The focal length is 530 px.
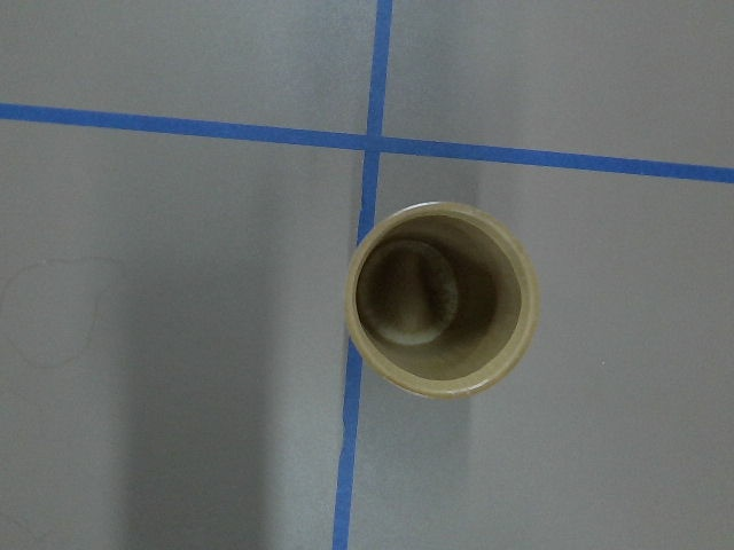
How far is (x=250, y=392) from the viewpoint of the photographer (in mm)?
341

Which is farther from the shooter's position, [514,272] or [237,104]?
[237,104]

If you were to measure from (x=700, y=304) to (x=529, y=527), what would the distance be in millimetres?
186

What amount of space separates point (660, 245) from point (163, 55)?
346mm

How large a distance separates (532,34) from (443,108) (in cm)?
7.7

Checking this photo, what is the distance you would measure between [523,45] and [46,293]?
1.139ft

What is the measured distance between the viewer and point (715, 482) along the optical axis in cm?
35.2

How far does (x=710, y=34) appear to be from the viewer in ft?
1.16

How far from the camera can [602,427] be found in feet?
1.15

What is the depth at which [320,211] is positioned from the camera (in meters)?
0.34

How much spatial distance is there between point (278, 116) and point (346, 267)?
0.11 m

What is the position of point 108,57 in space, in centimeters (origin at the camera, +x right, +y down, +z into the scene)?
(-16.6, -13.8, 33.8)

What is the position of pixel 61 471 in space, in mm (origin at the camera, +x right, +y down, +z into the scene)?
(-195, 126, 336)

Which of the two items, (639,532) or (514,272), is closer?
(514,272)

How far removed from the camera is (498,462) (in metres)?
0.35

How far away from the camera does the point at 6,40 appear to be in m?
0.34

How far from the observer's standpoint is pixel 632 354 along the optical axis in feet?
1.15

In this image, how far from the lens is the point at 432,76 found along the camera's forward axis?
345 millimetres

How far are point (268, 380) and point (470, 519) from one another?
0.16m

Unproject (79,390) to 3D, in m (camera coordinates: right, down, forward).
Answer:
(-0.184, 0.074, 0.337)
